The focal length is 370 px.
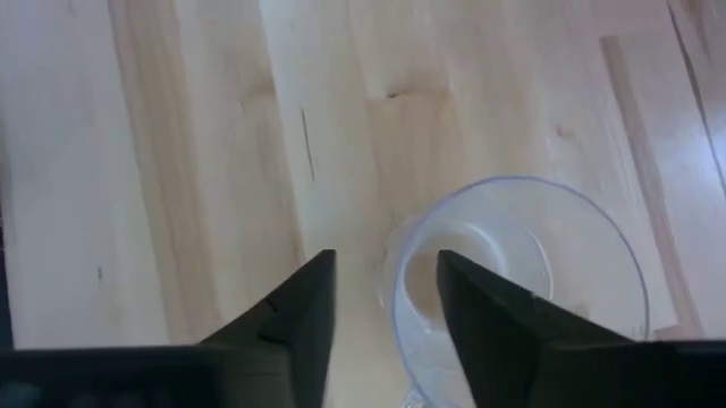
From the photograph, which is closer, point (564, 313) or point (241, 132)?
point (564, 313)

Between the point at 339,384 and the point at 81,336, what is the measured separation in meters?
0.124

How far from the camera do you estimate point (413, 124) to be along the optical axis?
189mm

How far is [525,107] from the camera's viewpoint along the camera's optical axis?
192mm

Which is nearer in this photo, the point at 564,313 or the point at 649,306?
the point at 564,313

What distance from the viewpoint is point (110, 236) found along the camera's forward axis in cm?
17.7

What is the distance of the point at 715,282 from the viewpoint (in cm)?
18.5

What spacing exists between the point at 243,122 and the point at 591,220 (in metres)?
0.184

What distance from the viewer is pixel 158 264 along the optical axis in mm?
176

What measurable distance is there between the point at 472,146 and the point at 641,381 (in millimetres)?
156

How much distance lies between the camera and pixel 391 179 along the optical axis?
0.185 metres

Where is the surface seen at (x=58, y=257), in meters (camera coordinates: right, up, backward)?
(-0.145, -0.027, -0.175)

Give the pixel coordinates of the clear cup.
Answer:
(524, 252)

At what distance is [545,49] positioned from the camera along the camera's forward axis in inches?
7.72

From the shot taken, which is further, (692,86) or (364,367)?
(692,86)

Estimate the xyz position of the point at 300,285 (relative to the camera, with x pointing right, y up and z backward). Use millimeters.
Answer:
(-13, -18, -80)

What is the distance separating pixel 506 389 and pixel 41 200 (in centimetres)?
21.6

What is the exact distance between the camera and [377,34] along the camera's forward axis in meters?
0.193

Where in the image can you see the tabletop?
(171, 170)
